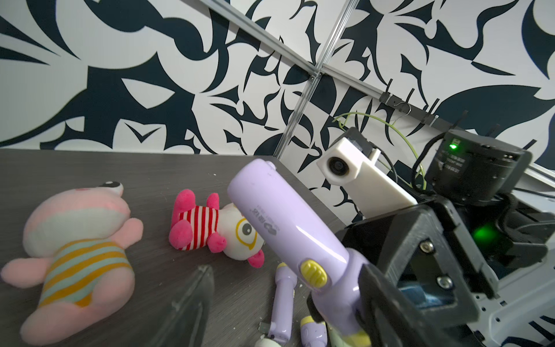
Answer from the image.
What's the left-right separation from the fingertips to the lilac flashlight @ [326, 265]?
right by 2.6 centimeters
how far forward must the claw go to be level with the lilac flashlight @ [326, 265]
~1.5 centimeters
